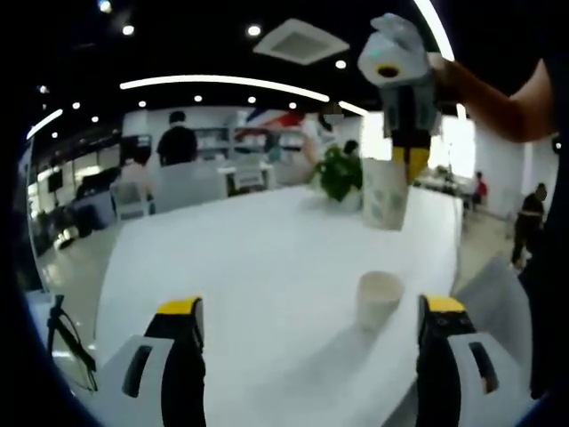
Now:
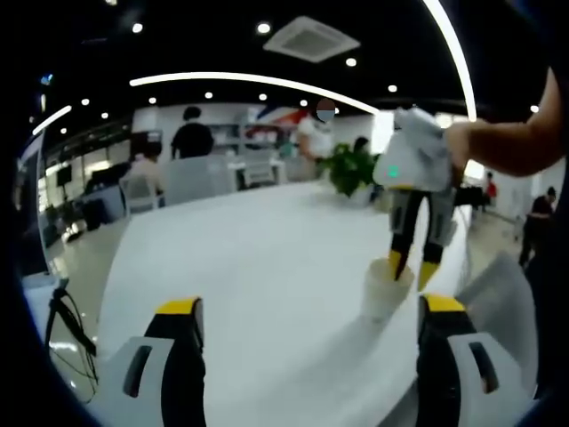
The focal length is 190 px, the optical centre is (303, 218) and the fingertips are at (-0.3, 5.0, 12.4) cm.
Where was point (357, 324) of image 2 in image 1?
[351, 332]
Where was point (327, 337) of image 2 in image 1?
[322, 345]
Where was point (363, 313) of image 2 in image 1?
[357, 321]
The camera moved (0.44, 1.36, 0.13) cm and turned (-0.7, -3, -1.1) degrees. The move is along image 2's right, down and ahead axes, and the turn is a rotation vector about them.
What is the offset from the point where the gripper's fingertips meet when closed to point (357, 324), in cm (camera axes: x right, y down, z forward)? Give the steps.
In image 1: (351, 332)
Lens distortion: too large to triangulate
Estimated depth ≈ 28.5 cm
Right of the camera ≈ 9.5 cm
Down from the camera ≈ 18.4 cm
Offset = (right, down, depth) - fingertips = (9.5, 18.4, 28.5) - (-0.3, 5.0, 12.4) = (9.8, 13.4, 16.1) cm
Between the fingers? no
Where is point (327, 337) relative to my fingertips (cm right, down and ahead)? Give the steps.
In image 1: (322, 345)
Lens distortion: too large to triangulate
Estimated depth ≈ 26.1 cm
Right of the camera ≈ 3.9 cm
Down from the camera ≈ 19.2 cm
Offset = (right, down, depth) - fingertips = (3.9, 19.2, 26.1) - (-0.3, 5.0, 12.4) = (4.2, 14.2, 13.7) cm
Between the fingers? no
